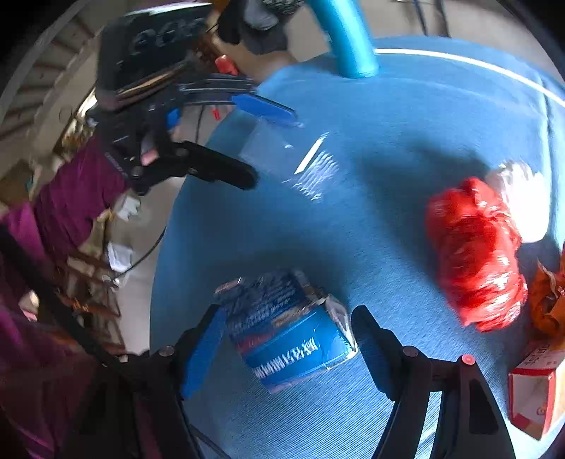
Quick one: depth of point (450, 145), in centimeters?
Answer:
Roughly 12 cm.
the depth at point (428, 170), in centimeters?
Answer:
Maybe 12 cm.
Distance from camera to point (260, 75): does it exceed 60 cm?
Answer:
yes
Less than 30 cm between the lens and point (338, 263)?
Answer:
yes
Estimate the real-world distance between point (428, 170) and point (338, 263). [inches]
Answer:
4 in
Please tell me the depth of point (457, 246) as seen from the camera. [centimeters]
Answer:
It's about 7 cm away.
